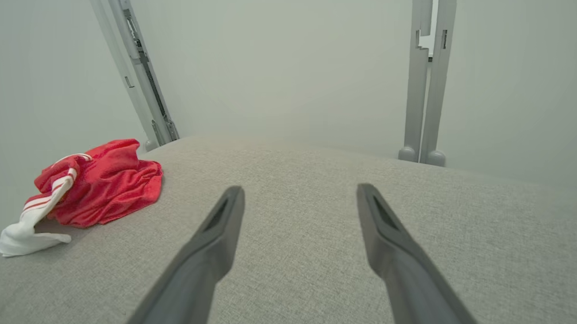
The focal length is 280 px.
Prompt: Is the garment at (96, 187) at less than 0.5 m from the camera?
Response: yep

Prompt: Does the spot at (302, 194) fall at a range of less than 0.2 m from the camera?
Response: nope

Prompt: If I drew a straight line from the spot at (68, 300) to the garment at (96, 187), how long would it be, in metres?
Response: 0.138

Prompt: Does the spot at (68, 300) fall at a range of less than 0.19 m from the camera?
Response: nope

